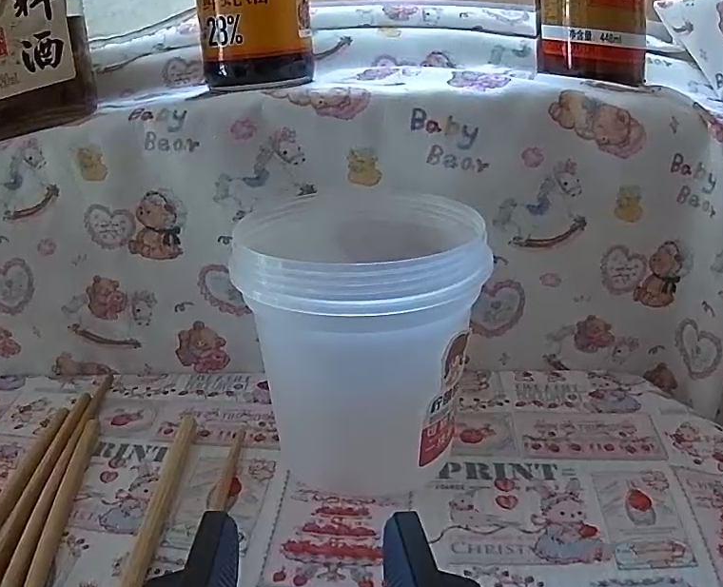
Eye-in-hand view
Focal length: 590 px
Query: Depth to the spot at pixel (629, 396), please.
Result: 11.2 in
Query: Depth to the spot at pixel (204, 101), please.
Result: 10.2 in
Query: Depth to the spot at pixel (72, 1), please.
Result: 10.2 in
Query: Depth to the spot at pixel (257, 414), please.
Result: 11.1 in
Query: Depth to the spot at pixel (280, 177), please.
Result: 10.6 in
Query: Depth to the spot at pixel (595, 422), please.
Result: 10.5 in
